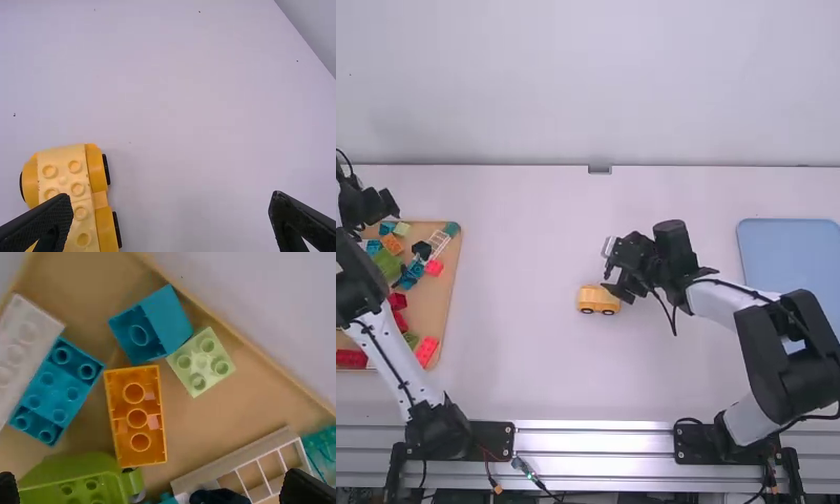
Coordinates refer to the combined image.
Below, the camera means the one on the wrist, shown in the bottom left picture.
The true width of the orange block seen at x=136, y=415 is 3.2 centimeters.
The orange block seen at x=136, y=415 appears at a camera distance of 17.4 centimeters.
